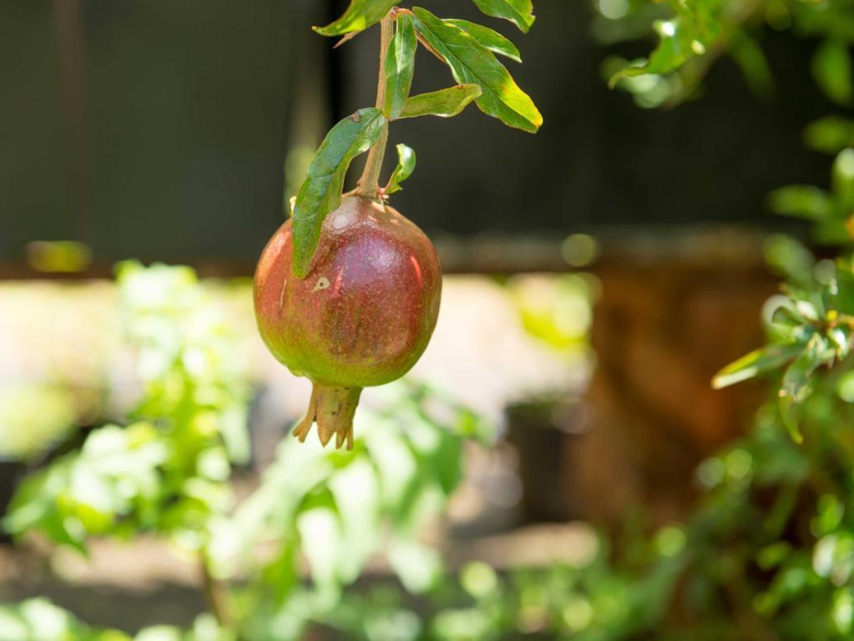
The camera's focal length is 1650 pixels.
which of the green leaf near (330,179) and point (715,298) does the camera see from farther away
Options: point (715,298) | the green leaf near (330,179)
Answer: point (715,298)
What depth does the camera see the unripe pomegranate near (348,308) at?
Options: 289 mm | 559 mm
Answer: 559 mm
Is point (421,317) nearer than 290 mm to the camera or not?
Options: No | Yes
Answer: No
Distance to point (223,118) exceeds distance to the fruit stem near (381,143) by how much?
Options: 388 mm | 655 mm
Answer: 655 mm
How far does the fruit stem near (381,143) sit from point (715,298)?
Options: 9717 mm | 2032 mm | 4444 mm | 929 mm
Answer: 929 mm
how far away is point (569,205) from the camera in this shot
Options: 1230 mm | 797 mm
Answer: 1230 mm
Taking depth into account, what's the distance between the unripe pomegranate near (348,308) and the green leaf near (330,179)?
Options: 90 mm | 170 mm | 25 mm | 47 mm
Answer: 47 mm
